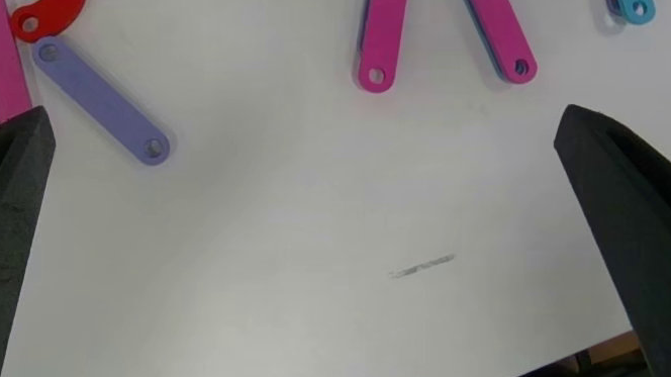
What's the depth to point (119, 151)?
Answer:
~325 millimeters
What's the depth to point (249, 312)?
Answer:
~337 millimeters
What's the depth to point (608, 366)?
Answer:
~511 millimeters
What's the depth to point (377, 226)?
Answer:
~359 millimeters
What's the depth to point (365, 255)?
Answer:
~356 millimeters
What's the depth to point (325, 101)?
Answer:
~357 millimeters
